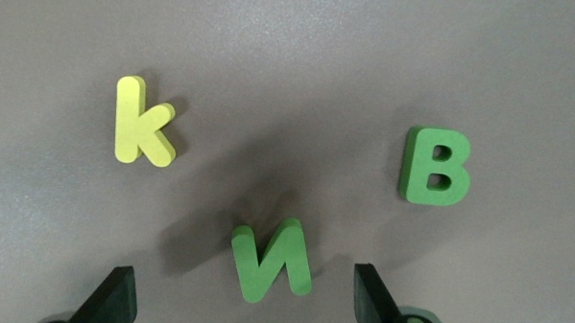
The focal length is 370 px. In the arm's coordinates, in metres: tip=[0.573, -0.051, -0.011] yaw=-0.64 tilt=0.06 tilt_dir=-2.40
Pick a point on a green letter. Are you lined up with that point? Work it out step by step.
Green letter: pixel (285, 249)
Where the gripper would land: (245, 270)
Offset right in the image: about 0.017 m
Offset up in the image: about 0.015 m
Image right, in the arm's axes = (cos(yaw), sin(yaw)) = (cos(-0.64), sin(-0.64)) = (0.802, -0.597)
Image up, in the arm's axes = (-sin(yaw), cos(yaw)) = (0.597, 0.802)
Move = offset right * image right + offset up * image up = 0.017 * (0.802, -0.597) + 0.015 * (0.597, 0.802) = (0.023, 0.002) m
Goal = tip + move = (0.573, -0.051) + (0.023, 0.002) = (0.596, -0.049) m
Length of the move = sqrt(0.023^2 + 0.002^2) = 0.023 m
Lined up (within 0.02 m)? 0.023 >= 0.02, so no
